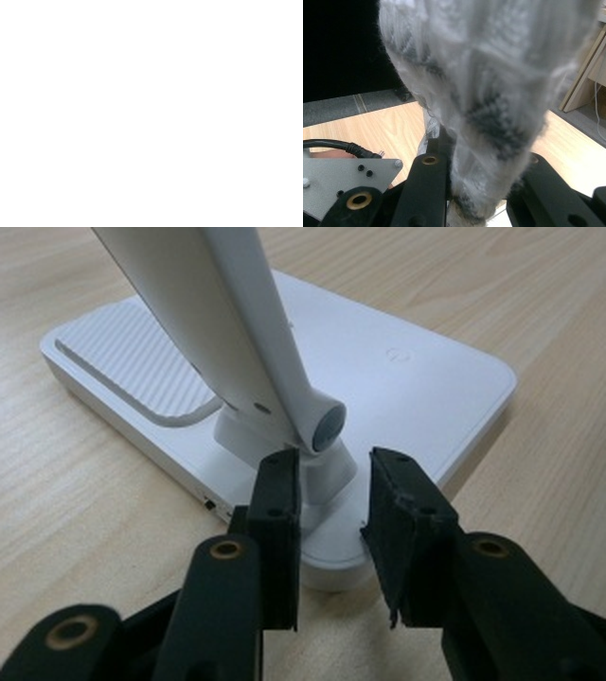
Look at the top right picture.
Of the spot at pixel (527, 106) and the spot at pixel (335, 183), the camera is closer to the spot at pixel (527, 106).
Seen from the camera, the spot at pixel (388, 128) lies at a depth of 15 inches.
The camera sees the spot at pixel (510, 156) at a depth of 2 inches.
Of the spot at pixel (600, 125) and the spot at pixel (392, 167), the lower depth value goes to the spot at pixel (392, 167).
The spot at pixel (309, 128) lies at roughly 14 inches from the camera.
The Euclidean distance from the spot at pixel (388, 128) to the spot at pixel (392, 167) measures 9 inches.
